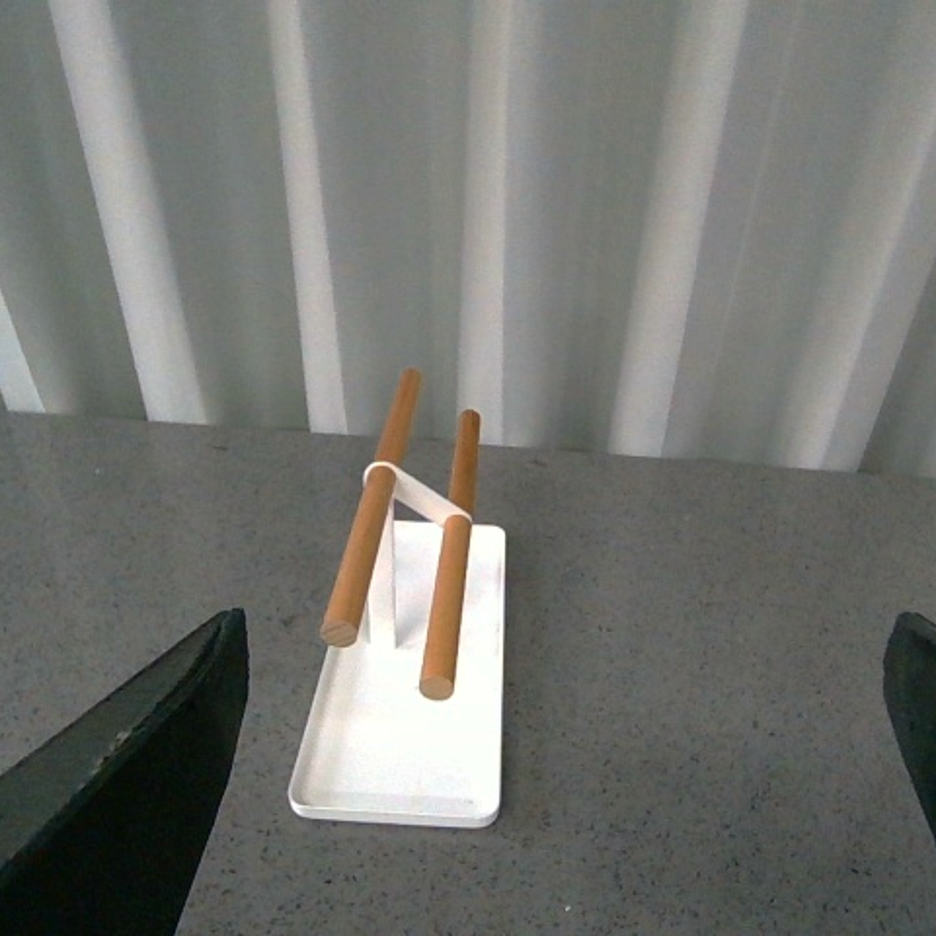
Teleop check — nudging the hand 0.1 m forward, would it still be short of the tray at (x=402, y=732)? Yes.
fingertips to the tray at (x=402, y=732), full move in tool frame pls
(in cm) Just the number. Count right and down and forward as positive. (-5.6, 26.8, 22.7)
